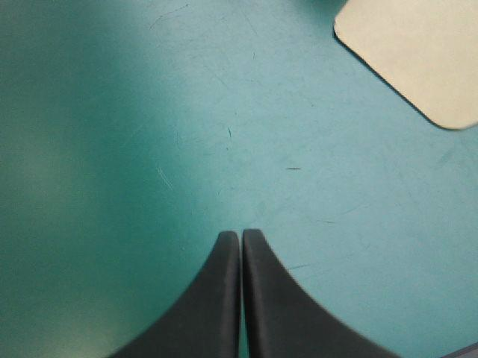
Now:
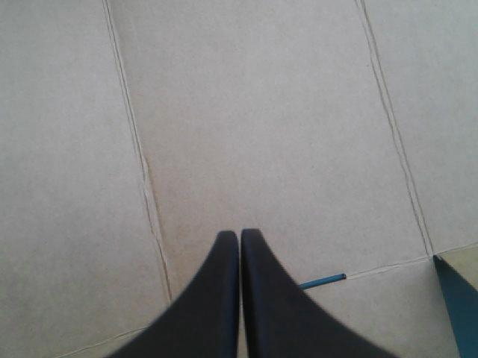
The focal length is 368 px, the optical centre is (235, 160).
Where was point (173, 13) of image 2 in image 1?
out of view
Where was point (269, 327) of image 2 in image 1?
on the gripper
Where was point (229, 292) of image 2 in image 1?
on the gripper
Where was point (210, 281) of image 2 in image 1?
on the gripper
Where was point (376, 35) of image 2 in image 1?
out of view
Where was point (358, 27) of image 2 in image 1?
out of view
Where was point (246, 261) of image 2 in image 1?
on the gripper
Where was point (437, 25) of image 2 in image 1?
out of view
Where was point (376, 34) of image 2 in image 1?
out of view
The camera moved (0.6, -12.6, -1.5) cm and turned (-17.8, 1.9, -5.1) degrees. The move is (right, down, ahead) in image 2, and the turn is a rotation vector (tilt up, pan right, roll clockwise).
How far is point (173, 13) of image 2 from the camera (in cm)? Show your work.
Same point in image 1: out of view, so can't triangulate
Depth ≈ 26.6 cm
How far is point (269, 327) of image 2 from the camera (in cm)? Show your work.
Same point in image 1: it moves with the camera, so can't triangulate
Depth ≈ 6.7 cm
